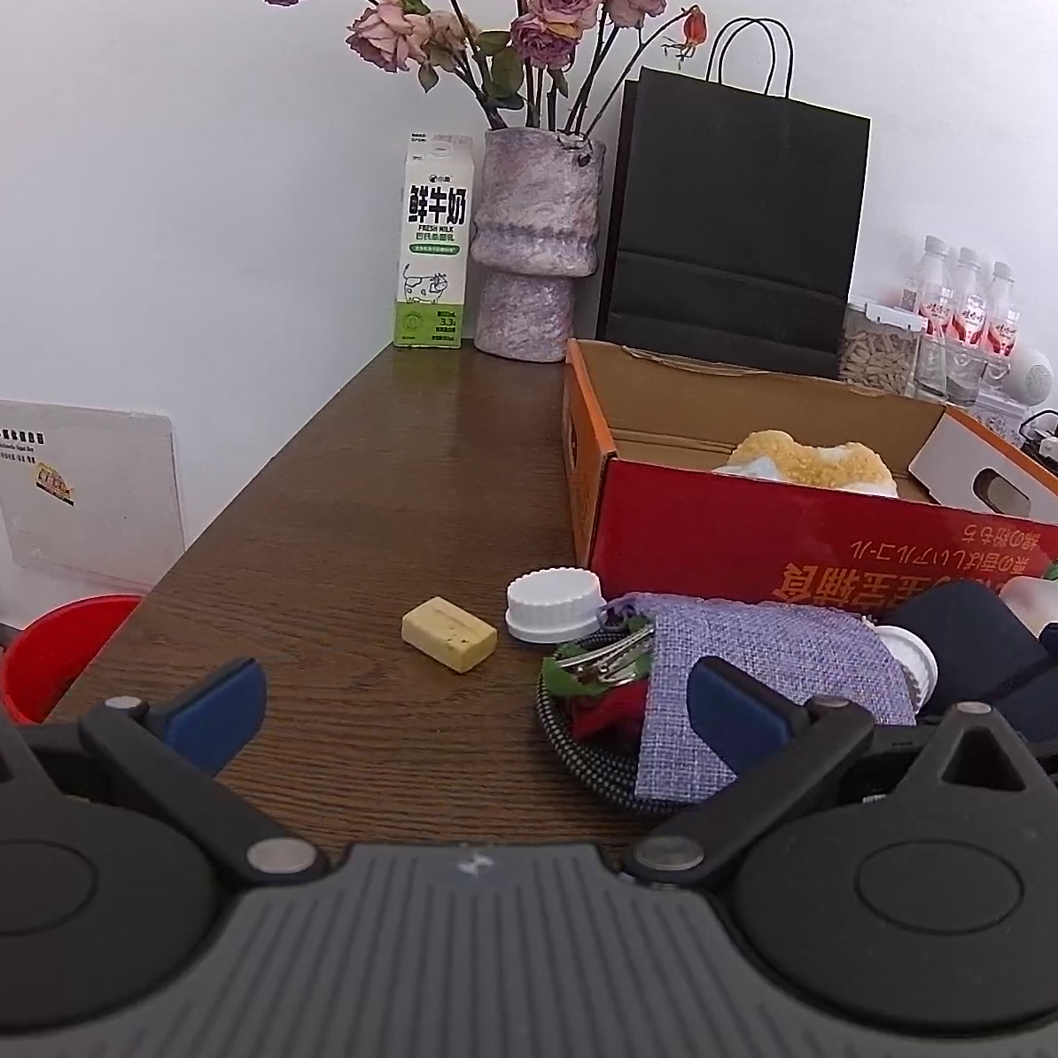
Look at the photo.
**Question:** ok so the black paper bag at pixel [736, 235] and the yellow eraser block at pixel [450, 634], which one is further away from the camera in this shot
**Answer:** The black paper bag.

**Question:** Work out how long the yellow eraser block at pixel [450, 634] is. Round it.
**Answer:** 4 centimetres.

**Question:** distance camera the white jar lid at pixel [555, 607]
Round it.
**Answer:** 25 centimetres.

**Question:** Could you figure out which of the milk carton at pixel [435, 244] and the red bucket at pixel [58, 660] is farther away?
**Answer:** The red bucket.

